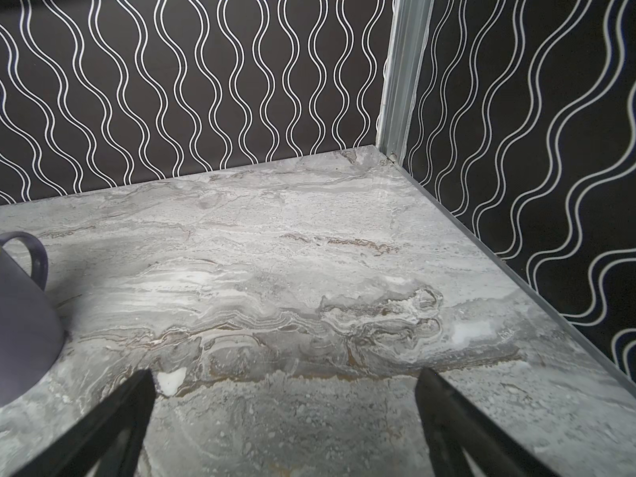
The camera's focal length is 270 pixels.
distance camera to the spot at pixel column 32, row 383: 17.4cm.
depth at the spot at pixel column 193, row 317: 22.2cm.
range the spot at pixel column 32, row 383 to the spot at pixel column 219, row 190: 26.4cm.
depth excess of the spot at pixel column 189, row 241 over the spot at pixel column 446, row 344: 7.7cm.
